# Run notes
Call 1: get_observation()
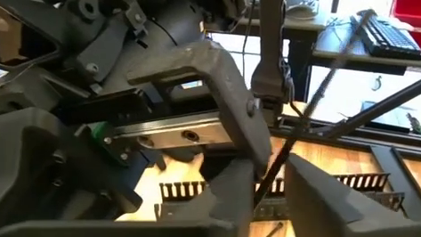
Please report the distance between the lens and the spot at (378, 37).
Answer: Roughly 1005mm from the viewpoint.
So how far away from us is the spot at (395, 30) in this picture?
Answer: 1097mm or so.
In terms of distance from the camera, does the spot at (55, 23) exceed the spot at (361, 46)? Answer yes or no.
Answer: No.
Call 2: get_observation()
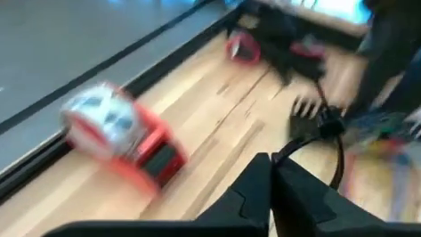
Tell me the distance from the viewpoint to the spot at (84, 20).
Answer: Roughly 2494mm.
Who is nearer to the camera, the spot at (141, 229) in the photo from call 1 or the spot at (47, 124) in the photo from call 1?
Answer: Closer: the spot at (141, 229) in the photo from call 1
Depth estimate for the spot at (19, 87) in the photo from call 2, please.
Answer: Somewhere near 1893mm.
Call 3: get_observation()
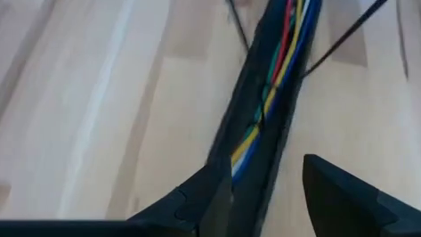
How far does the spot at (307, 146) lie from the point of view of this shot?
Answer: It's roughly 256mm from the lens.
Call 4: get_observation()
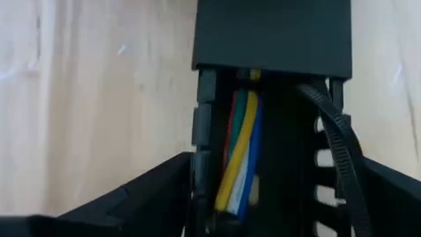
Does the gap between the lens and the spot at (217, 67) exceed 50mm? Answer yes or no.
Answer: Yes.
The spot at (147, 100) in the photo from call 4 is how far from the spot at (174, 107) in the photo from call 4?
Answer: Close to 12mm.
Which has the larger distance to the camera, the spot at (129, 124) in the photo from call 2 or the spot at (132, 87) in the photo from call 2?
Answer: The spot at (132, 87) in the photo from call 2, by depth.
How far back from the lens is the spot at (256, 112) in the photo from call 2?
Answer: Its depth is about 476mm.
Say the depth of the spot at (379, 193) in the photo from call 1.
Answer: It's 446mm away.
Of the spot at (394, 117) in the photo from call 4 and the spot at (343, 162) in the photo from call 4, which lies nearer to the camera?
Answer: I'd say the spot at (343, 162) in the photo from call 4.
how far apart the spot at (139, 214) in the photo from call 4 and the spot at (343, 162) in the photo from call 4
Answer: I get 58mm.
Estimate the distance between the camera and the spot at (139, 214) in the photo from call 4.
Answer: About 65mm.
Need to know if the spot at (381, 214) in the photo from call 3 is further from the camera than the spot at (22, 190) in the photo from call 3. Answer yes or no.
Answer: No.
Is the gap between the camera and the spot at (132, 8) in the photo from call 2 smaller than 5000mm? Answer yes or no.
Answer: Yes.
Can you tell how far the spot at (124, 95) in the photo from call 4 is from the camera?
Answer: Close to 135mm.
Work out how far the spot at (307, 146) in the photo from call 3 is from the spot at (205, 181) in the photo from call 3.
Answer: 197mm or so.
